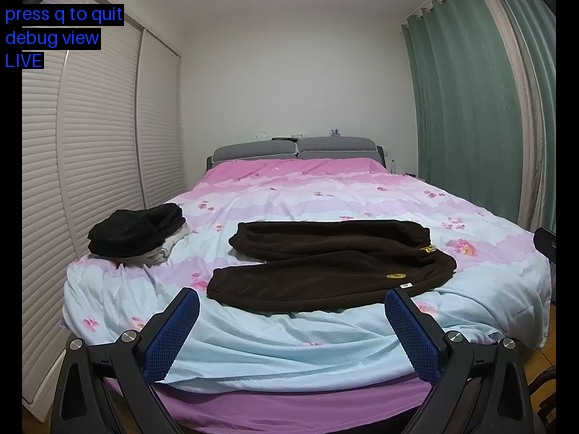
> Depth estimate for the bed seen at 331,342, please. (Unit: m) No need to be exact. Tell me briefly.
It's about 0.3 m away.
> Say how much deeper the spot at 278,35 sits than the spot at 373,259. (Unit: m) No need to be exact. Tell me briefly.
by 1.6 m
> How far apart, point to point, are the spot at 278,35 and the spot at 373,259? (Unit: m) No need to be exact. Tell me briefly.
Around 2.9 m.
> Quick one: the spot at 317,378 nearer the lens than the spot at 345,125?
Yes.
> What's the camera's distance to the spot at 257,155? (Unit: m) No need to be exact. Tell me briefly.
2.2 m.
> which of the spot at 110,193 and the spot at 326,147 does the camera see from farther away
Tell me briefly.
The spot at 326,147 lies farther out.
